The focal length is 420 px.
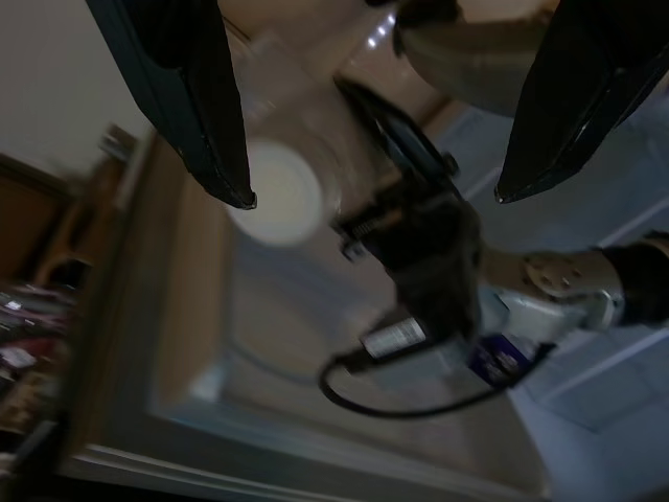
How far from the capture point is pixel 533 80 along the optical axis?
90 millimetres

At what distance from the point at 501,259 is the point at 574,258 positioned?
4.6 cm

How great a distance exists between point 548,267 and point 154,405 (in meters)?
0.247

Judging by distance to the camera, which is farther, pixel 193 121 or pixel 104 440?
pixel 104 440

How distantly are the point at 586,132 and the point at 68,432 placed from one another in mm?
228

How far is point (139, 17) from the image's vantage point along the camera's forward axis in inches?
2.44

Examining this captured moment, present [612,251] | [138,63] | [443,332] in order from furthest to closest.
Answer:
1. [612,251]
2. [443,332]
3. [138,63]

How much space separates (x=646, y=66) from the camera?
0.223ft

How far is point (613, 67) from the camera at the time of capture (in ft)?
0.223

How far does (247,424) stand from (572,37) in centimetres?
23.7

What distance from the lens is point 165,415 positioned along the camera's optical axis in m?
0.217

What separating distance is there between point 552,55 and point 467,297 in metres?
0.121

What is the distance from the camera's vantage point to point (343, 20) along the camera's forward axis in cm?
86.7

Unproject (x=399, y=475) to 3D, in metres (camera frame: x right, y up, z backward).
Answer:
(0.051, -0.173, -0.330)

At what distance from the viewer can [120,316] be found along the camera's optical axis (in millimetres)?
237

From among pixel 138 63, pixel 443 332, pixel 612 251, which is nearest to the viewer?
pixel 138 63

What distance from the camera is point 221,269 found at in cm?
25.8

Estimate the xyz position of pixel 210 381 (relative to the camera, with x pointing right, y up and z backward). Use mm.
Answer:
(-67, -66, -221)

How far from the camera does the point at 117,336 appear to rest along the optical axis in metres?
0.227

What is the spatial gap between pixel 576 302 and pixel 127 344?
26.6 cm

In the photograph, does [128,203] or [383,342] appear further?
[128,203]

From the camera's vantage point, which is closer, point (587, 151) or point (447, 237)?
point (587, 151)

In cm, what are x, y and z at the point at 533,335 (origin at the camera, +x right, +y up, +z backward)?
(12.8, -5.0, -26.8)
